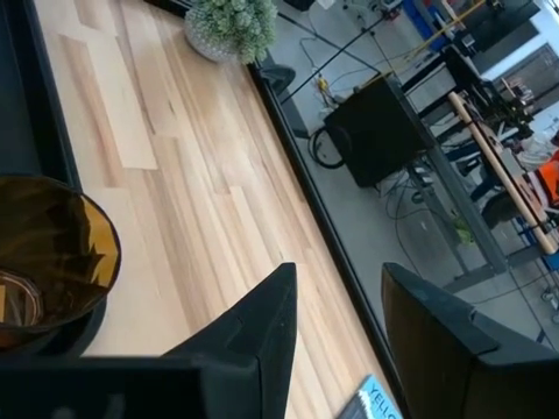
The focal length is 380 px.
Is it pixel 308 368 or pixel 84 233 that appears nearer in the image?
pixel 84 233

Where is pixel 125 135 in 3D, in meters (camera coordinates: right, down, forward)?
(-0.173, -0.083, 0.440)

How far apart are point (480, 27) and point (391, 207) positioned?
59.04 inches

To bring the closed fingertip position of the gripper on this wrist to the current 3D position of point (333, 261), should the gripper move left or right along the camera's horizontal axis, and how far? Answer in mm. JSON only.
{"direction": "right", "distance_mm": 68}

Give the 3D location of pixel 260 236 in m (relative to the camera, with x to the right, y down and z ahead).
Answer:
(-0.024, 0.037, 0.509)

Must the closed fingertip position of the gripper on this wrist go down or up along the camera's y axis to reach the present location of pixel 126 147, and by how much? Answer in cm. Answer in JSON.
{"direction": "up", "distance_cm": 8.8}

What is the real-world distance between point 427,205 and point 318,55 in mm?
1765

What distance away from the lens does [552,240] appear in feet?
7.608

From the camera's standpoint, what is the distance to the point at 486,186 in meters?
2.712

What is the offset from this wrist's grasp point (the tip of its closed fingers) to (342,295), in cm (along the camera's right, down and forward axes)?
(7.8, 11.0, 45.9)

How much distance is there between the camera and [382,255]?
2539 millimetres

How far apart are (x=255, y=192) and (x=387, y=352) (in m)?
0.305

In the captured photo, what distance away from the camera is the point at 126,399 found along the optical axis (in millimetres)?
37

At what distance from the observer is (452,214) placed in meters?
3.056

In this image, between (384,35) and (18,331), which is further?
(384,35)

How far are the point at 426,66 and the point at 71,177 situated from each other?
11.342ft

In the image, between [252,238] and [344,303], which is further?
[344,303]

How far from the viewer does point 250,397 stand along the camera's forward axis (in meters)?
0.052

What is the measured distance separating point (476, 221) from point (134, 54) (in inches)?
100.81

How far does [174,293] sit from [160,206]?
100 mm

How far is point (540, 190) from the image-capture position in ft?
9.518

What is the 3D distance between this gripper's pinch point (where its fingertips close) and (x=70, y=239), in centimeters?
21.4

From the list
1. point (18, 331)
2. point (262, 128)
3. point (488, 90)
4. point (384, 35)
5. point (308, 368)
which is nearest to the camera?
point (18, 331)

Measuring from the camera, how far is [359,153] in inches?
105.29

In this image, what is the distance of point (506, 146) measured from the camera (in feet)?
9.296

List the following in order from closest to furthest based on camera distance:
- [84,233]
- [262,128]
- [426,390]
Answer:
[426,390] < [84,233] < [262,128]

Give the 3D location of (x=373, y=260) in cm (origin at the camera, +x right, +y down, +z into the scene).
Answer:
(61.4, 33.0, 242.4)
